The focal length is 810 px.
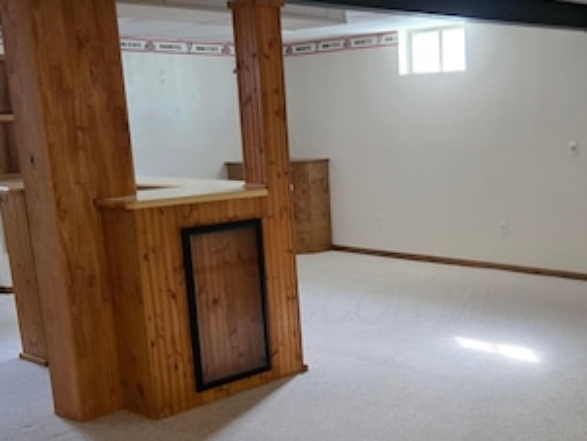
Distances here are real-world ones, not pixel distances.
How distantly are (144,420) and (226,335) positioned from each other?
0.61 m

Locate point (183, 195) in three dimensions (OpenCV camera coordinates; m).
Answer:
(-0.53, -0.12, 4.18)

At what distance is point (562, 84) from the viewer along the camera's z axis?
661 cm

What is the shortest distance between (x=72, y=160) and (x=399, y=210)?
4.58 m

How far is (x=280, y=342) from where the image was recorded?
454 cm

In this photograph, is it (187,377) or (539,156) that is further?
(539,156)

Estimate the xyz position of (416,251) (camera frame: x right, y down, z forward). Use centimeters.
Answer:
(123, 31, 797)

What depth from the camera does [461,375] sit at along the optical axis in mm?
4301

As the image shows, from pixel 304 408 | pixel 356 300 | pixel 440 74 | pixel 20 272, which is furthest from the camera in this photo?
pixel 440 74

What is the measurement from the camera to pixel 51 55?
391 cm

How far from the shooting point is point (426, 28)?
775 centimetres

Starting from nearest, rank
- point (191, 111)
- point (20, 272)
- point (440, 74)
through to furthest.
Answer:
point (20, 272), point (440, 74), point (191, 111)

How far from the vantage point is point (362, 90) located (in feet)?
27.2

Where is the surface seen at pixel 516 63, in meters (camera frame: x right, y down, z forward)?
(1.92, -1.35, 6.92)

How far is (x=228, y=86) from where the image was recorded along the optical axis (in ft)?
30.0

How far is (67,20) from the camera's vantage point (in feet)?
13.0

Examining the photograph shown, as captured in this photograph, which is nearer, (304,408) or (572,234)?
(304,408)

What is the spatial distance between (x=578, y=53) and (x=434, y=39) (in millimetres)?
1669

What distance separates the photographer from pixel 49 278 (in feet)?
13.4

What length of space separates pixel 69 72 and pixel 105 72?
187 millimetres

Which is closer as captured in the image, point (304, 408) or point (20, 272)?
point (304, 408)

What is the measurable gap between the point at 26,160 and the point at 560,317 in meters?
3.50

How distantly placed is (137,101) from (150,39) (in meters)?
0.63
